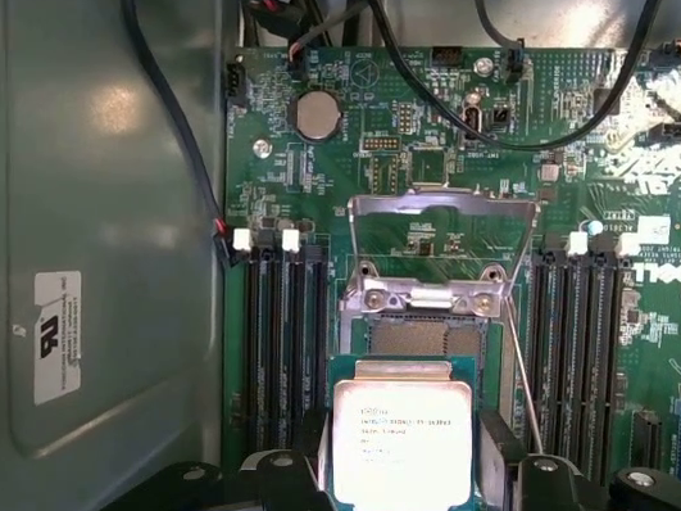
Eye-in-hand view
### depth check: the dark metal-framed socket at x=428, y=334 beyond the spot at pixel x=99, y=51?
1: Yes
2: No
1

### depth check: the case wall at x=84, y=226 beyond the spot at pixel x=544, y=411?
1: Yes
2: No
2

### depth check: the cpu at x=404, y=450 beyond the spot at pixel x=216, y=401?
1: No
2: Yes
1

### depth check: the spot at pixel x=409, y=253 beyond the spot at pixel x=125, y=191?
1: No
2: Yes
2

